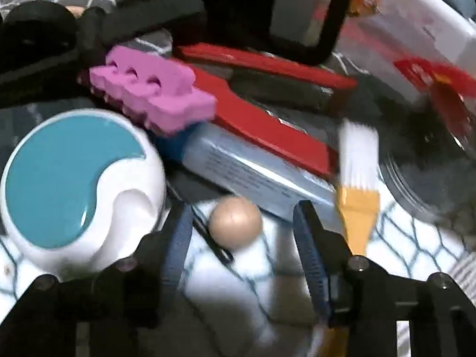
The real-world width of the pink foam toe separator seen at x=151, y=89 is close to three centimetres.
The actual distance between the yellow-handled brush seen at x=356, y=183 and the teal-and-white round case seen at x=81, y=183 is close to twelve centimetres.
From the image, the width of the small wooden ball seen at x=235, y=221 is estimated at two centimetres.
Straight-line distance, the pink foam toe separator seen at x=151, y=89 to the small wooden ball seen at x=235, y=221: seven centimetres.
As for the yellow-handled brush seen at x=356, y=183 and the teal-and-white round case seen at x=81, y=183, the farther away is the yellow-handled brush.
